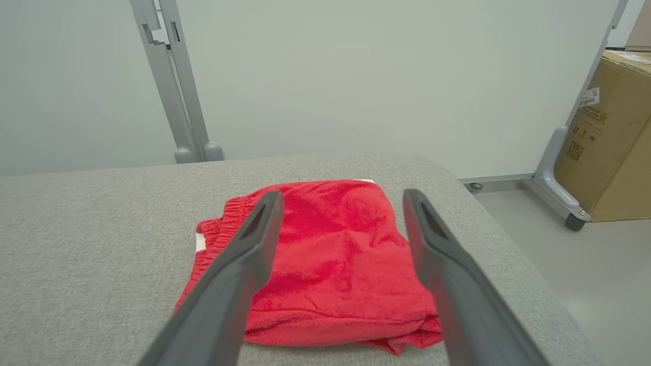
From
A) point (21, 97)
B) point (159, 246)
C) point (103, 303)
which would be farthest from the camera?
point (21, 97)

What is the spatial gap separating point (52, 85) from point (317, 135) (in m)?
0.51

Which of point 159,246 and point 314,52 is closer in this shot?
point 159,246

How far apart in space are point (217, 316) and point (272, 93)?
0.60 m

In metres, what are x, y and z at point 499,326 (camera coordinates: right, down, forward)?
(0.035, 0.029, 0.060)

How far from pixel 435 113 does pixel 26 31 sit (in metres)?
0.77

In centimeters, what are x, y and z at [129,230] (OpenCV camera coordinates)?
(-17.3, 4.2, 26.9)

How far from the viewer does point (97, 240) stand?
0.26m

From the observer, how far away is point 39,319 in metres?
0.21

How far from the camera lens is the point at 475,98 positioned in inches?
25.15

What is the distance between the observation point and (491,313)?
0.206 feet

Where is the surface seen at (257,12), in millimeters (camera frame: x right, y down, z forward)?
(-122, -306, 533)

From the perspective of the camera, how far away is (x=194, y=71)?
58.0 cm

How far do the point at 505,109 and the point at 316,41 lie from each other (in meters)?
0.43

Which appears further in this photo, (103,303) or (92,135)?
(92,135)

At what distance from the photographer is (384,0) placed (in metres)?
0.54

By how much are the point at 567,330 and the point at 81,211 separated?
43.4 centimetres

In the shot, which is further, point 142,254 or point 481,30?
point 481,30

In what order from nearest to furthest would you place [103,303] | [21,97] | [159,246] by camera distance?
1. [103,303]
2. [159,246]
3. [21,97]

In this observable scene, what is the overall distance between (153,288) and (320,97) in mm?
501

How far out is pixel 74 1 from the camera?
471 millimetres

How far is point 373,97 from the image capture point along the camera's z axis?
0.65 meters

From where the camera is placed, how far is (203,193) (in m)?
0.31
